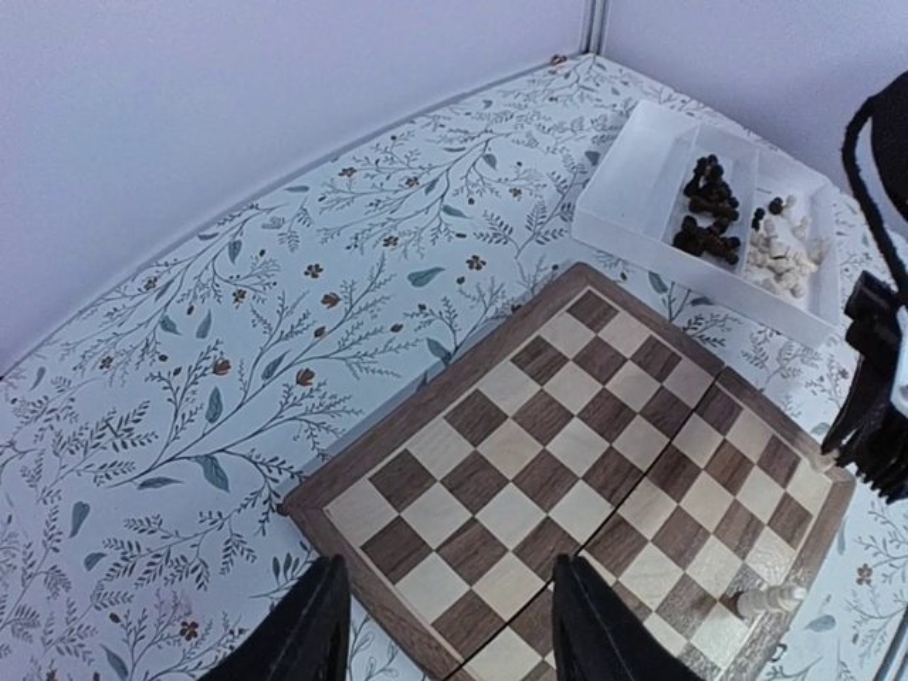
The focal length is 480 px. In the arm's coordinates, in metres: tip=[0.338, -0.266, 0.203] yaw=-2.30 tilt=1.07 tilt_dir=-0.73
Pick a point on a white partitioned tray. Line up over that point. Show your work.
White partitioned tray: at (632, 206)
Spot straight below the gripper: (454, 615)
Error right in the picture ≈ 0.181 m
Error up in the picture ≈ 0.356 m
Picture right, in the arm's axes = (cos(yaw), sin(yaw)) = (cos(-2.30), sin(-2.30)) = (-0.666, -0.746)
Picture up, in the arm's axes = (-sin(yaw), cos(yaw)) = (0.746, -0.666)
Move = error right × picture right + error up × picture up = 0.181 × (-0.666, -0.746) + 0.356 × (0.746, -0.666) = (0.145, -0.372) m
Target = tip + move = (0.338, -0.266) + (0.145, -0.372) = (0.483, -0.638) m
Distance to move = √(0.145² + (-0.372)²) = 0.399 m
Lined up to begin with (within 0.02 m)? 0.399 ≥ 0.02, so no
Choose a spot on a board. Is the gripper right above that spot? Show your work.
Board: at (588, 433)
Spot straight below the gripper: (454, 615)
Error right in the picture ≈ 0.085 m
Error up in the picture ≈ 0.108 m
Picture right, in the arm's axes = (cos(yaw), sin(yaw)) = (cos(-2.30), sin(-2.30)) = (-0.666, -0.746)
Picture up, in the arm's axes = (-sin(yaw), cos(yaw)) = (0.746, -0.666)
Move = error right × picture right + error up × picture up = 0.085 × (-0.666, -0.746) + 0.108 × (0.746, -0.666) = (0.024, -0.135) m
Target = tip + move = (0.338, -0.266) + (0.024, -0.135) = (0.362, -0.401) m
Distance to move = √(0.024² + (-0.135)²) = 0.137 m
Lined up (within 0.02 m)? 0.137 ≥ 0.02, so no
